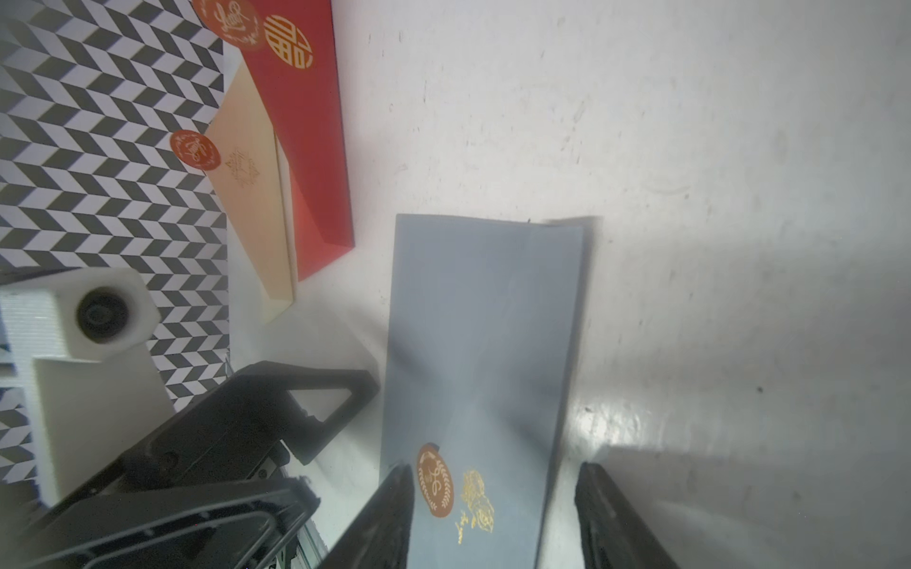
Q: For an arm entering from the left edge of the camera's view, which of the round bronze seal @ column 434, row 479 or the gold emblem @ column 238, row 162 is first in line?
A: The gold emblem.
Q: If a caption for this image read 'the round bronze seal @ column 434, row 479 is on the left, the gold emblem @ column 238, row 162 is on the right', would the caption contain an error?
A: Yes.
